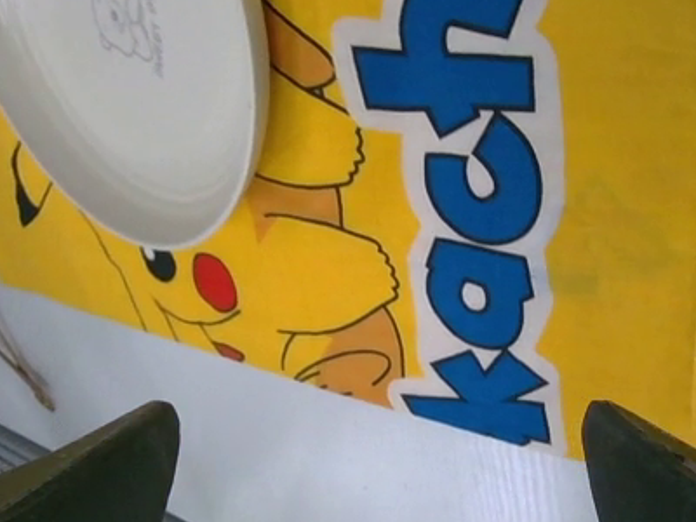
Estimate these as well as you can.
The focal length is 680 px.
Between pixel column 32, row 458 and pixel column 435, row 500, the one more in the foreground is pixel column 435, row 500.
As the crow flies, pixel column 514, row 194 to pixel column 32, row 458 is 68cm.
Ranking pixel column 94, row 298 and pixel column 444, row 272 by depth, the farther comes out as pixel column 94, row 298.
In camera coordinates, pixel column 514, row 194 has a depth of 23cm.
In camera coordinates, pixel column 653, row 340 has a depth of 22cm.
